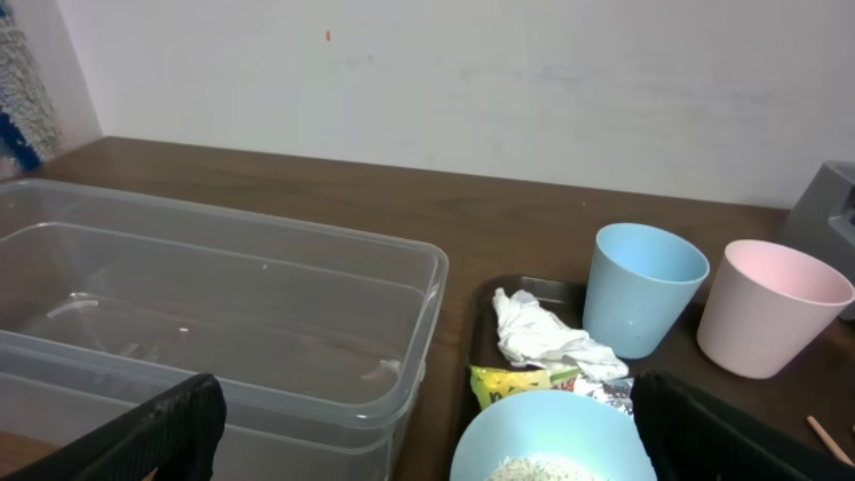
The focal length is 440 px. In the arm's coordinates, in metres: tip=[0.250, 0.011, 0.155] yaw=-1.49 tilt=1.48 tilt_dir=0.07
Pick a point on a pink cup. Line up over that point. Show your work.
Pink cup: pixel (779, 294)
Spot straight below the gripper: below the picture
Offset right in the picture ≈ 0.227 m
Offset up in the picture ≈ 0.151 m
Picture right, in the arm's axes = (cos(yaw), sin(yaw)) = (cos(-1.49), sin(-1.49)) = (0.081, -0.997)
Picture up, in the arm's axes = (-sin(yaw), cos(yaw)) = (0.997, 0.081)
Move = offset right · picture right + offset up · picture up = 0.227 · (0.081, -0.997) + 0.151 · (0.997, 0.081) = (0.169, -0.214) m
Goal = tip + move = (0.250, 0.011) + (0.169, -0.214) = (0.419, -0.203) m
Length of the move = √(0.169² + (-0.214)²) = 0.273 m
Lined up to begin with (within 0.02 m)? 0.273 ≥ 0.02, so no
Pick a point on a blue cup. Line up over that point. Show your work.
Blue cup: pixel (648, 279)
Spot straight below the gripper: below the picture
Offset right in the picture ≈ 0.145 m
Offset up in the picture ≈ 0.160 m
Picture right, in the arm's axes = (cos(yaw), sin(yaw)) = (cos(-1.49), sin(-1.49)) = (0.081, -0.997)
Picture up, in the arm's axes = (-sin(yaw), cos(yaw)) = (0.997, 0.081)
Move = offset right · picture right + offset up · picture up = 0.145 · (0.081, -0.997) + 0.160 · (0.997, 0.081) = (0.171, -0.132) m
Goal = tip + move = (0.250, 0.011) + (0.171, -0.132) = (0.421, -0.121) m
Length of the move = √(0.171² + (-0.132)²) = 0.216 m
Lined up to begin with (within 0.02 m)? 0.216 ≥ 0.02, so no
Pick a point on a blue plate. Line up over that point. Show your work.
Blue plate: pixel (541, 421)
Spot straight below the gripper: below the picture
Offset right in the picture ≈ 0.073 m
Offset up in the picture ≈ 0.087 m
Picture right, in the arm's axes = (cos(yaw), sin(yaw)) = (cos(-1.49), sin(-1.49)) = (0.081, -0.997)
Picture up, in the arm's axes = (-sin(yaw), cos(yaw)) = (0.997, 0.081)
Move = offset right · picture right + offset up · picture up = 0.073 · (0.081, -0.997) + 0.087 · (0.997, 0.081) = (0.093, -0.066) m
Goal = tip + move = (0.250, 0.011) + (0.093, -0.066) = (0.343, -0.055) m
Length of the move = √(0.093² + (-0.066)²) = 0.114 m
Lined up to begin with (within 0.02 m)? 0.114 ≥ 0.02, so no
